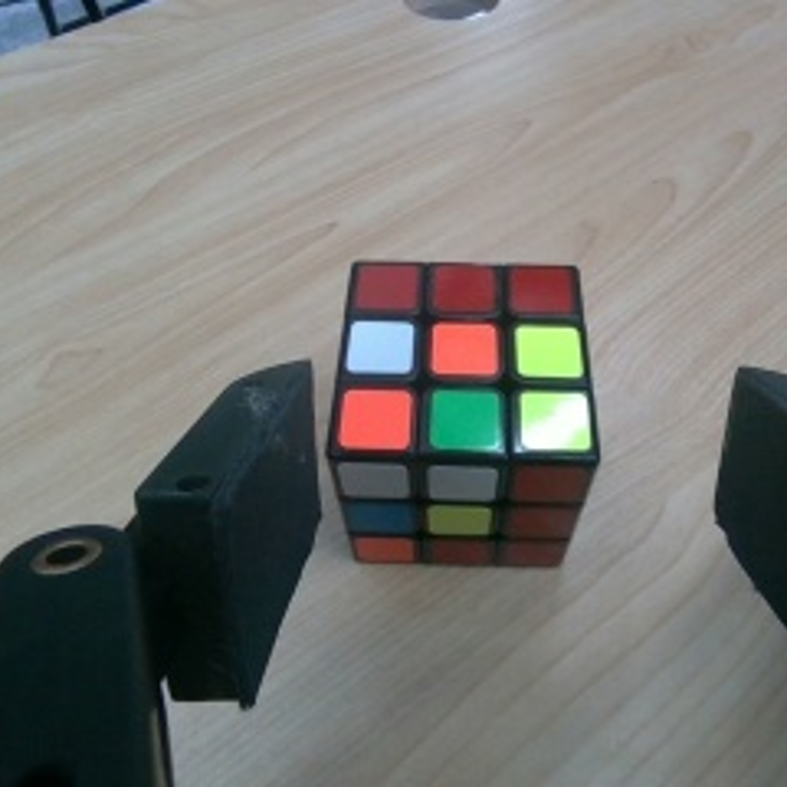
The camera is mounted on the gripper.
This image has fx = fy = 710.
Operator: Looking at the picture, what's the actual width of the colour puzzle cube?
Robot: 5.5 centimetres
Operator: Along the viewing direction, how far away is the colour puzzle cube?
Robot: 14.5 centimetres
